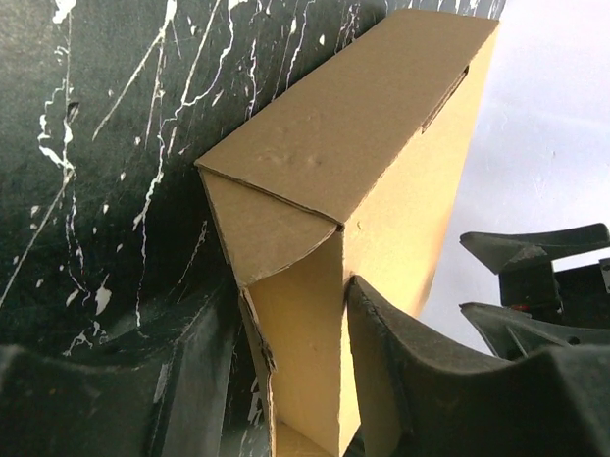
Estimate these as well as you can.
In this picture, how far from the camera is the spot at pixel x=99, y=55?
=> The spot at pixel x=99, y=55 lies at roughly 0.093 m from the camera.
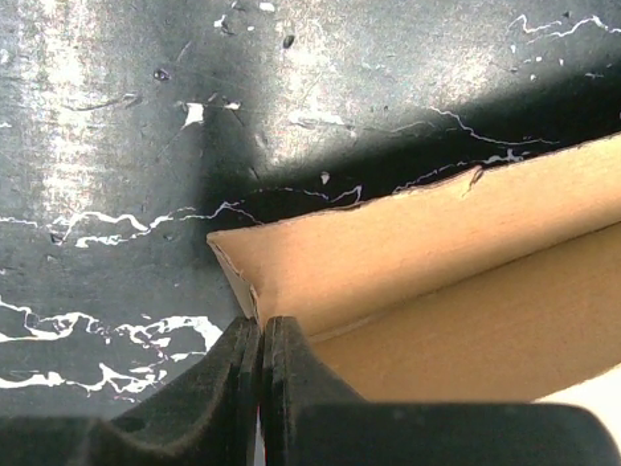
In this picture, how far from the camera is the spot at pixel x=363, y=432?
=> The spot at pixel x=363, y=432 lies at roughly 0.034 m from the camera.
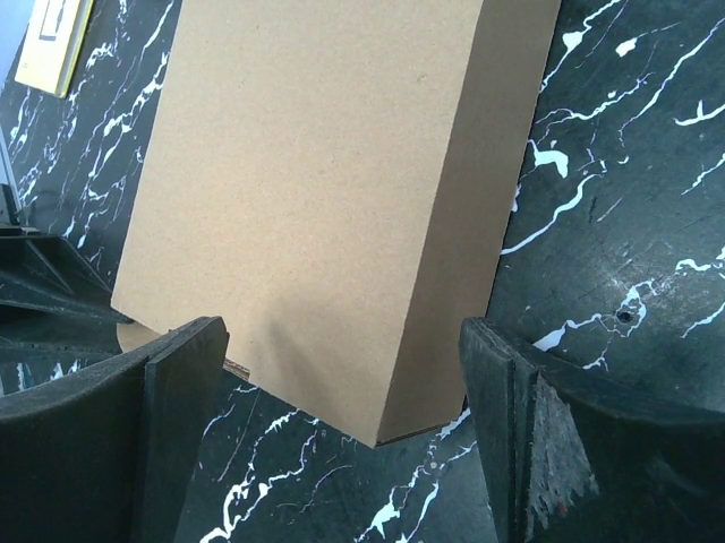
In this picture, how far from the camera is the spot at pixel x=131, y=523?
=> The spot at pixel x=131, y=523 lies at roughly 0.093 m from the camera.
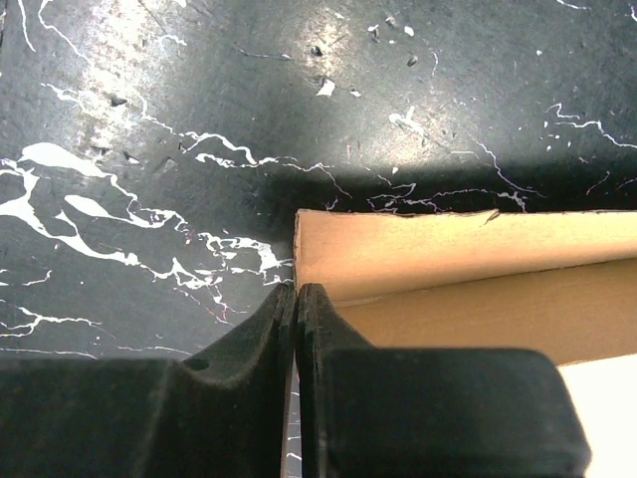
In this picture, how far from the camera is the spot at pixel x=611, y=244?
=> The spot at pixel x=611, y=244 lies at roughly 0.181 m from the camera.
